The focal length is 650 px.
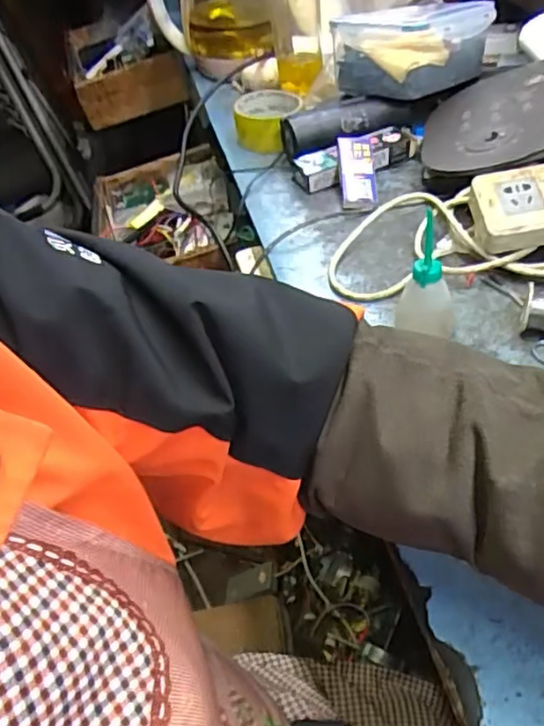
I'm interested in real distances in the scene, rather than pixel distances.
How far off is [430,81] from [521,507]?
2.176 ft

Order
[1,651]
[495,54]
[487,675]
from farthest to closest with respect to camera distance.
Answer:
[495,54]
[487,675]
[1,651]

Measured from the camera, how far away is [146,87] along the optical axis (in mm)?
1511

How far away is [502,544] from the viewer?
0.27 metres

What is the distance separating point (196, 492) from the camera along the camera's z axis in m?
0.31

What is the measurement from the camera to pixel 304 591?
119.8 centimetres

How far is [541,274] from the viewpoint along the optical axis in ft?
1.89

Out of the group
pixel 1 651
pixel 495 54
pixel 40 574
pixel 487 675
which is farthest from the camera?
pixel 495 54

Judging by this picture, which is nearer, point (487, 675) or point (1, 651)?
point (1, 651)

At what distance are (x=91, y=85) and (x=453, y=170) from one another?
3.513 ft

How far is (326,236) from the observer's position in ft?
2.23

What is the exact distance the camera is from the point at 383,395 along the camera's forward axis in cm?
30.0

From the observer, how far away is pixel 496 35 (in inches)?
36.99

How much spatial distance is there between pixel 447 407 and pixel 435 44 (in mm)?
637

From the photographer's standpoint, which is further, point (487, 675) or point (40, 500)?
point (487, 675)

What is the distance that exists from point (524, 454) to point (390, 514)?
0.231ft

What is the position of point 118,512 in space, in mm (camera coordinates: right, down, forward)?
(-63, 63, 276)

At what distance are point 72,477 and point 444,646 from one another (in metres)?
0.23

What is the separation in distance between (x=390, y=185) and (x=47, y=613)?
2.101 feet

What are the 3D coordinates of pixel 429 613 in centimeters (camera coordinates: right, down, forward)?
(9.3, 14.7, 36.2)

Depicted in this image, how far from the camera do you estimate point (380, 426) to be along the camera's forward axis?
0.976ft

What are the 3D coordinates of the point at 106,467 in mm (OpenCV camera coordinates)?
(-65, 42, 264)

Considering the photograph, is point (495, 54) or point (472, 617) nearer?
point (472, 617)
